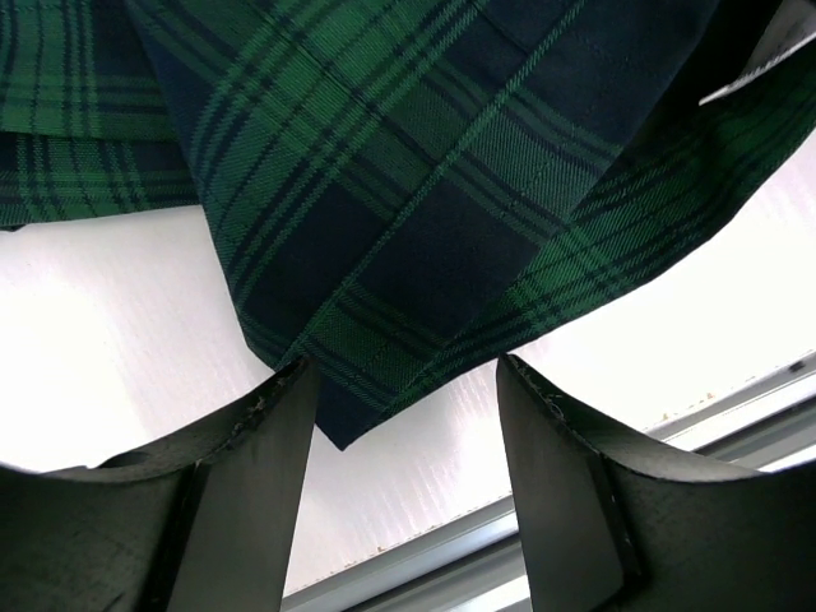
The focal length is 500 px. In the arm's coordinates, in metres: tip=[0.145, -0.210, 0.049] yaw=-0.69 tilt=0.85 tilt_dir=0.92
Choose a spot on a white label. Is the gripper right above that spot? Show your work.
White label: pixel (792, 28)
Spot straight below the gripper: (403, 356)
Gap right in the image ≈ 0.105 m
Gap up in the image ≈ 0.091 m
Image right, in the arm's axes = (cos(yaw), sin(yaw)) = (cos(-0.69), sin(-0.69)) = (0.771, -0.637)
Image up, in the arm's axes = (-sin(yaw), cos(yaw)) = (0.637, 0.771)
Move = gap right · image right + gap up · image up = 0.105 · (0.771, -0.637) + 0.091 · (0.637, 0.771) = (0.139, 0.003) m
Target = tip + move = (0.145, -0.210) + (0.139, 0.003) = (0.284, -0.207) m
Distance to move = √(0.139² + 0.003²) = 0.139 m
Lined up (within 0.02 m)? 0.139 ≥ 0.02, so no
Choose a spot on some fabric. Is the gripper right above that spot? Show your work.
Fabric: pixel (429, 181)
Spot straight below the gripper: (403, 356)
Gap right in the image ≈ 0.009 m
Gap up in the image ≈ 0.052 m
Image right, in the arm's axes = (cos(yaw), sin(yaw)) = (cos(-0.69), sin(-0.69)) = (0.771, -0.637)
Image up, in the arm's axes = (-sin(yaw), cos(yaw)) = (0.637, 0.771)
Move = gap right · image right + gap up · image up = 0.009 · (0.771, -0.637) + 0.052 · (0.637, 0.771) = (0.040, 0.034) m
Target = tip + move = (0.145, -0.210) + (0.040, 0.034) = (0.185, -0.176) m
Distance to move = √(0.040² + 0.034²) = 0.052 m
Lined up (within 0.02 m)? 0.052 ≥ 0.02, so no
